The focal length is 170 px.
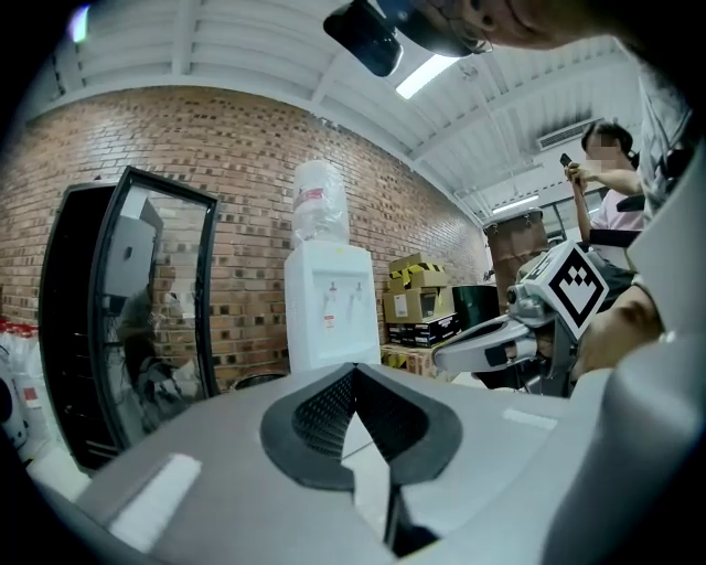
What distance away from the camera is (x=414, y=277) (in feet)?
3.434

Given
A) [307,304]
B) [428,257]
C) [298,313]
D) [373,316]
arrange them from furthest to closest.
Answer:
[428,257] > [373,316] > [298,313] > [307,304]

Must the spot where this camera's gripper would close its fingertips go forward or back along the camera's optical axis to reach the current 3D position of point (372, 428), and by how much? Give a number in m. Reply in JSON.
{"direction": "back", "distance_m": 0.030}

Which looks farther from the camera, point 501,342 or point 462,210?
point 462,210

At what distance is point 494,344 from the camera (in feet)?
0.397

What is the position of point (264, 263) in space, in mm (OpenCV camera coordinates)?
(-464, -97, 814)

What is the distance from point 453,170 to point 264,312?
3883 millimetres

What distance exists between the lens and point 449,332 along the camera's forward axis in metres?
1.085

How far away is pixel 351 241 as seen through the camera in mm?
1180

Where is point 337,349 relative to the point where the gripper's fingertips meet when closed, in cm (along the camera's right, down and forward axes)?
(-6.2, 18.5, 44.9)

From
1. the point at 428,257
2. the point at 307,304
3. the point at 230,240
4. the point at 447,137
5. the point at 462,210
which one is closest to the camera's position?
the point at 307,304

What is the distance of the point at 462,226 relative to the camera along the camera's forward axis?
3.015 metres

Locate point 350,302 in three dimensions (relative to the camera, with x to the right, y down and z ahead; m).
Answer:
(-0.008, 0.081, 0.623)

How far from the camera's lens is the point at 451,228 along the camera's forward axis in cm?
252.9

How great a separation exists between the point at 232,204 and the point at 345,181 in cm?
89.0

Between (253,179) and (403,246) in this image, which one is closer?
(253,179)

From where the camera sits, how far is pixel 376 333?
2.116ft

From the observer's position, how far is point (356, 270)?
62.6 cm

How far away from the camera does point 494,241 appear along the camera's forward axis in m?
0.923

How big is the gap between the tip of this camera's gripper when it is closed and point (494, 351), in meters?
0.127

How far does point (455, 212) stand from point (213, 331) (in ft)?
12.744

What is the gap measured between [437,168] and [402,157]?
3.716 feet

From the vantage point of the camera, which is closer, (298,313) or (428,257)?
(298,313)

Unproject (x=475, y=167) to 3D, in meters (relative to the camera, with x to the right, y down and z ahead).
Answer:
(2.499, -2.319, 2.507)

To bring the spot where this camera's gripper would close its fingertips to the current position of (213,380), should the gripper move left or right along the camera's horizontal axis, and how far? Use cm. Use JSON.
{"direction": "left", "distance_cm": 45.1}

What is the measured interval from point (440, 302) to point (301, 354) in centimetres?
102.6

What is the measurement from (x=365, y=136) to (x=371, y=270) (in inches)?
75.07
